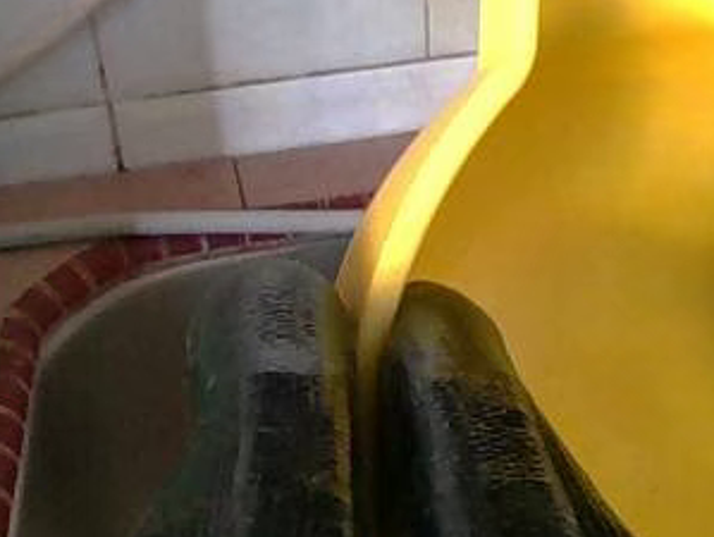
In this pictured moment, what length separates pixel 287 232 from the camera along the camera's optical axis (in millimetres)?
420

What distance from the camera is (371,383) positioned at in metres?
0.089

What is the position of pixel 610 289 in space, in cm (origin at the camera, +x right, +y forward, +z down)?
(3.8, 14.9, 0.3)

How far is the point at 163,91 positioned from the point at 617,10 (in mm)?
358

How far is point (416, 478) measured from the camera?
0.231 feet

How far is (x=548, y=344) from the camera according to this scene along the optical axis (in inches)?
5.69

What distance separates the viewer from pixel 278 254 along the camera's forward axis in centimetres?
41.6

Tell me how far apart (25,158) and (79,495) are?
18.3cm

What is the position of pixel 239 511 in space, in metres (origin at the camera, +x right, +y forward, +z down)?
(-0.008, 0.063, 0.016)

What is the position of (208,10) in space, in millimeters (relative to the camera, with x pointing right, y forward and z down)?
(-70, 449, -123)

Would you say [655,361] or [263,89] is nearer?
[655,361]

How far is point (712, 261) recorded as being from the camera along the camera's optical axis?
155 millimetres

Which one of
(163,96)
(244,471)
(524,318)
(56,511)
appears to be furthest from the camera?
(163,96)

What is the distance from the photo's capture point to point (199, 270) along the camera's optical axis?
0.410 m

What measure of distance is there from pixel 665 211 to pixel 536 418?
3.34 inches

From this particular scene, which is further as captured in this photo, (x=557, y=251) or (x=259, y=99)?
(x=259, y=99)

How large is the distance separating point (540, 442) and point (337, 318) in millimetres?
24

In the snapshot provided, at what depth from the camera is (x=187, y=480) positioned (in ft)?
0.219

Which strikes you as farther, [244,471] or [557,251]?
[557,251]

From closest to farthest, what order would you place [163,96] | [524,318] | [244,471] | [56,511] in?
[244,471] → [524,318] → [56,511] → [163,96]

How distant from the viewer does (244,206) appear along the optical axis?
1.444ft

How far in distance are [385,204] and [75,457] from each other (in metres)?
0.293
